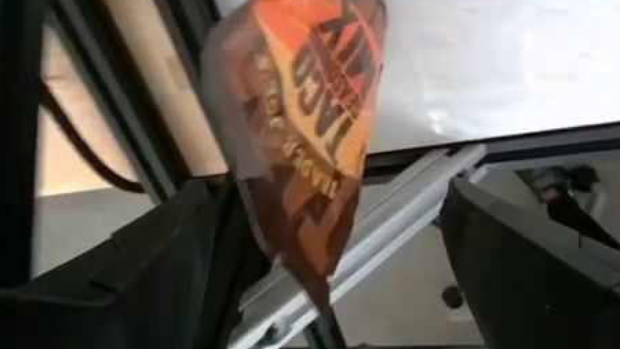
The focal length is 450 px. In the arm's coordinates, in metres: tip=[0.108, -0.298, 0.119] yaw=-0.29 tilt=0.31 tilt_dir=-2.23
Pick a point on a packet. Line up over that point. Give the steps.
Packet: pixel (302, 108)
Spot straight below the gripper: (331, 124)
Gap right in the picture ≈ -0.008 m
Gap up in the picture ≈ 0.007 m
Picture right, in the arm's axes = (cos(yaw), sin(yaw)) = (cos(-0.29), sin(-0.29)) = (0.958, -0.286)
Picture up, in the arm's axes = (-sin(yaw), cos(yaw)) = (0.286, 0.958)
Move = gap right * picture right + gap up * picture up = -0.008 * (0.958, -0.286) + 0.007 * (0.286, 0.958) = (-0.006, 0.009) m
Target = tip + move = (0.108, -0.298) + (-0.006, 0.009) = (0.102, -0.289) m
Length of the move = sqrt((-0.006)^2 + 0.009^2) = 0.011 m
Lined up to begin with (within 0.02 m)? 0.011 < 0.02, so yes
